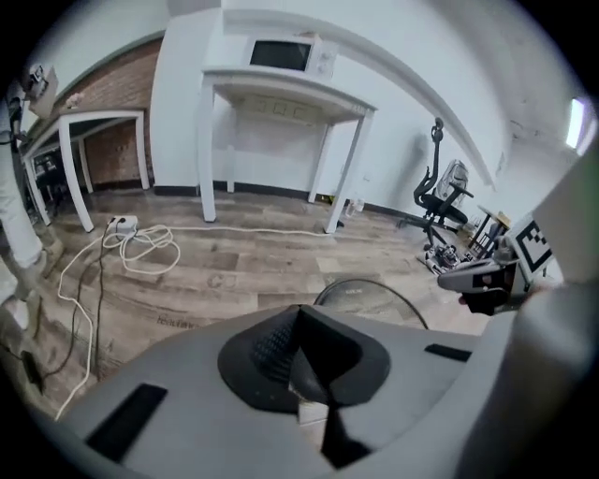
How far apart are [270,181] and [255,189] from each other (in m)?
0.163

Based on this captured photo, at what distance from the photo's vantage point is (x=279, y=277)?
557mm

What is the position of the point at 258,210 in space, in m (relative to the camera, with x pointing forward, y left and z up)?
(0.976, 0.278, 0.193)

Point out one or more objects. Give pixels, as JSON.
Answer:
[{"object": "microwave", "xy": [281, 54]}]

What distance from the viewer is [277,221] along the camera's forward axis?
91.2cm

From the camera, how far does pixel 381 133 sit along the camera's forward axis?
3.391 ft

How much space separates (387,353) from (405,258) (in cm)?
111.4

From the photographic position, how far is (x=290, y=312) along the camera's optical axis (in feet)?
0.316

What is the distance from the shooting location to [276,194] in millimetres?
1269

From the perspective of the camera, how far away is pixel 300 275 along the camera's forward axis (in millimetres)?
587

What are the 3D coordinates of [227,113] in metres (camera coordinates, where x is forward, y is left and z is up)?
(0.792, 0.526, 0.938)

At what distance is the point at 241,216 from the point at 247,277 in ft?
1.591

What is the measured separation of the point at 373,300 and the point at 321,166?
1.071 metres

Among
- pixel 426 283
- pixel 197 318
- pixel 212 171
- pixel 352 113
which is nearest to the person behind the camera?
pixel 197 318

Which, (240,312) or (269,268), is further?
(269,268)

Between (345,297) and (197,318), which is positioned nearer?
(197,318)

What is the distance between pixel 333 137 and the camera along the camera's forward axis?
1.033 meters

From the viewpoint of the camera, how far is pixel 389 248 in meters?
0.938
